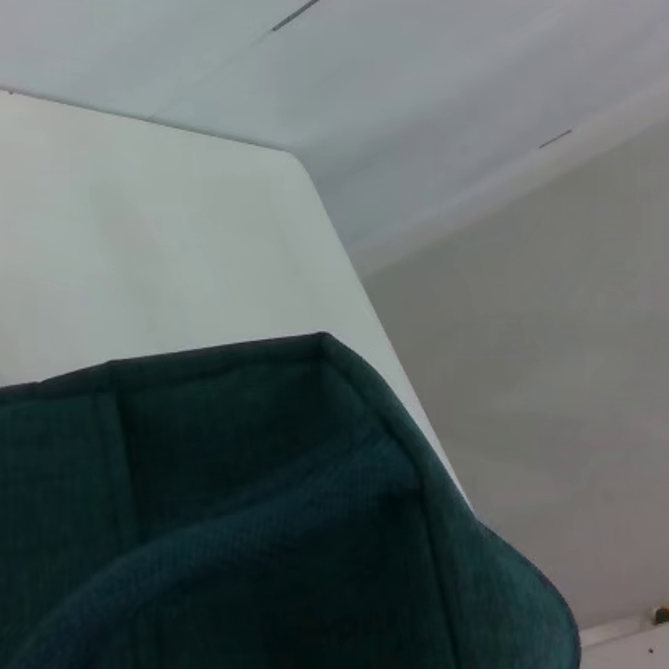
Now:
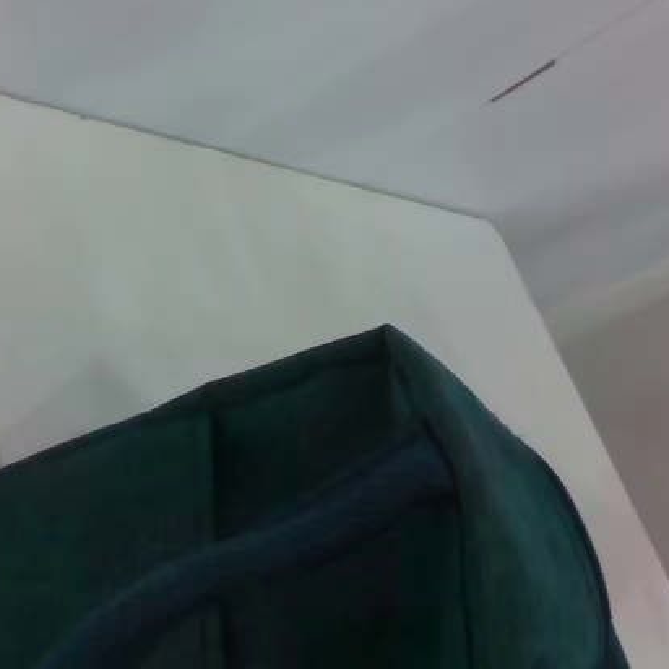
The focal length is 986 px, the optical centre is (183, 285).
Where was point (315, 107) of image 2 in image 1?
[83, 37]
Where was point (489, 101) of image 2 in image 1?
[272, 30]
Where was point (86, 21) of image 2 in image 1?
out of view
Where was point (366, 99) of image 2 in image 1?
[138, 28]
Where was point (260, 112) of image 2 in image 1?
[21, 42]
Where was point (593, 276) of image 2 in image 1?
[407, 205]
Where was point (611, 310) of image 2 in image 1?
[429, 237]
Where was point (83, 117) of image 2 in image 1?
out of view
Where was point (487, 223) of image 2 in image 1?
[292, 156]
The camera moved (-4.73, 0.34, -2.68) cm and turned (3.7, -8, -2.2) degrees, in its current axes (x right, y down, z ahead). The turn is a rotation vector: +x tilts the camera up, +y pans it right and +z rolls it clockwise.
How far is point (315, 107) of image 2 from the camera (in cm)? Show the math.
Match in image 1: (83, 37)
Lens distortion: small
Corrected for the turn = (83, 37) rotated by (-3.7, 8, 2.2) degrees = (230, 104)
Disparity in x = 230 - 315 = -85 px
Pixels from centre = 230 - 183 = 47 px
Depth = (focal length * move right - pixels from centre * move ahead) / disparity = (986 * (-4.73) - 47 * (-2.68)) / (-85) = (-4663.78 - (-125.96)) / (-85) = -4537.82 / (-85) = 53.4 cm
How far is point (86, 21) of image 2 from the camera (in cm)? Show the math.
Match in image 1: out of view, so can't triangulate
Estimated depth: about 40.5 cm
